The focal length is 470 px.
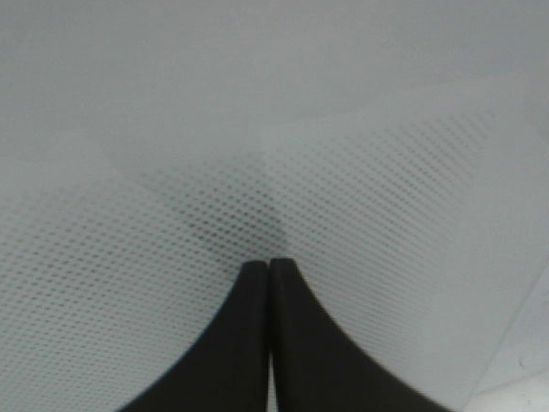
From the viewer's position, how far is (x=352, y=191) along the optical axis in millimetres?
131

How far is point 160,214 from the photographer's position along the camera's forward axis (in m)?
0.12

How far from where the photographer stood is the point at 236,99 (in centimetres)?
10.5

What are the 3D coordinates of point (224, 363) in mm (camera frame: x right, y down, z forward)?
(-8, 25, 76)

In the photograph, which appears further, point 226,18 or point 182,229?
point 182,229

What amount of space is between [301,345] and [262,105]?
0.06 m

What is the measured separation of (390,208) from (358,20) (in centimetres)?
5.8

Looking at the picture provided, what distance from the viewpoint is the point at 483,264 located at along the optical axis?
17.2 centimetres

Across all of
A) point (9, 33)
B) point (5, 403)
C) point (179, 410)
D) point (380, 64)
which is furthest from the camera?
point (5, 403)

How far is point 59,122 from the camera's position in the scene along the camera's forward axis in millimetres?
96

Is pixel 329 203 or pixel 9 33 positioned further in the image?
pixel 329 203

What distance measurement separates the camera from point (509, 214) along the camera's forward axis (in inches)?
6.35

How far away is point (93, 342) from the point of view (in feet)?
0.42

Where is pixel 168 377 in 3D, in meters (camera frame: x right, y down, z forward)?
(-0.016, 0.026, 0.073)

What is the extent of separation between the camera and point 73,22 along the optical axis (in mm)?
87

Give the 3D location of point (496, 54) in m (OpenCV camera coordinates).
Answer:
(0.057, -0.039, 0.121)

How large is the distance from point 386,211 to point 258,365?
7.6cm

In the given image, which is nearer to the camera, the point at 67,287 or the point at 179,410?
the point at 179,410

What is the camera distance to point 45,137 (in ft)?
0.32

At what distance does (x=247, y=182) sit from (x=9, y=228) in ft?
0.18

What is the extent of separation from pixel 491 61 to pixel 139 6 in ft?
0.29

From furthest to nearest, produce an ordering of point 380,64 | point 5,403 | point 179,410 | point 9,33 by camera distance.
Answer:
point 5,403, point 380,64, point 9,33, point 179,410

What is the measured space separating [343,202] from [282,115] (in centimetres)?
3.5
